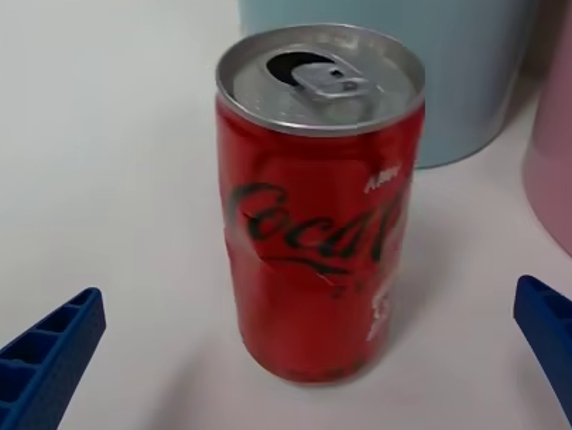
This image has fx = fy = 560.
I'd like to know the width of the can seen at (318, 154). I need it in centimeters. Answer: 4.8 cm
